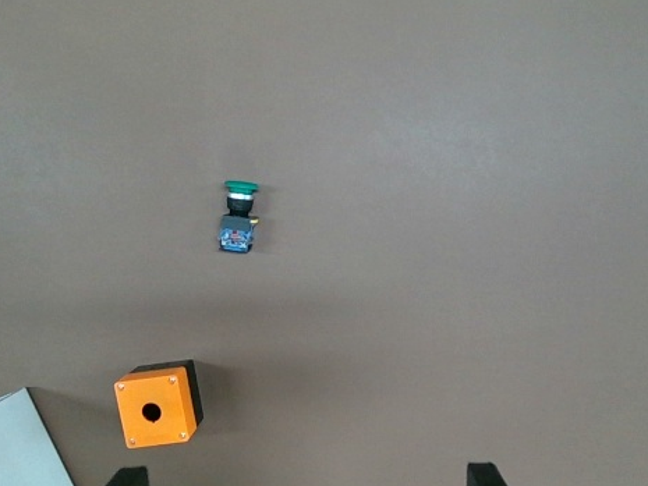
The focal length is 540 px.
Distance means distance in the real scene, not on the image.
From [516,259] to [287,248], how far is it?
0.870 ft

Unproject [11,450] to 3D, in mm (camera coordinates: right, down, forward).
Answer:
(-341, 228, 585)

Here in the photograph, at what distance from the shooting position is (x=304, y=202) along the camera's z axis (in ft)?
2.056

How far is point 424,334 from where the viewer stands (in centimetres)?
62.8

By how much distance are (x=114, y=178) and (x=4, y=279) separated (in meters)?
0.184

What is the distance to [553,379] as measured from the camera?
62.2 cm

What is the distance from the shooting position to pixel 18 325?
25.88 inches

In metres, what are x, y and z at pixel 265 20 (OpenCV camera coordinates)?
(-0.064, -0.246, 0.615)

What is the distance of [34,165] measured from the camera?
643 mm

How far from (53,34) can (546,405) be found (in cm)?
71.6

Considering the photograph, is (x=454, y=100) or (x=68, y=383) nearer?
(x=454, y=100)

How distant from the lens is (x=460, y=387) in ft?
2.067

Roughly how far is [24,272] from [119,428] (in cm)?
22.0

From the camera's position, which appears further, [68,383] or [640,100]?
[68,383]

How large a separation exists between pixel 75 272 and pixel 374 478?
1.437 feet

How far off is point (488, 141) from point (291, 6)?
10.41 inches

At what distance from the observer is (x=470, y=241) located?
2.025ft

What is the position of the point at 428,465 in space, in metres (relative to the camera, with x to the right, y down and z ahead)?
(0.128, 0.273, 0.639)

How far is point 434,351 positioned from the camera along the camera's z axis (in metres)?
0.629

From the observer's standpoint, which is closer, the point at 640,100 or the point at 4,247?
the point at 640,100

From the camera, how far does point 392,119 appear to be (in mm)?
613
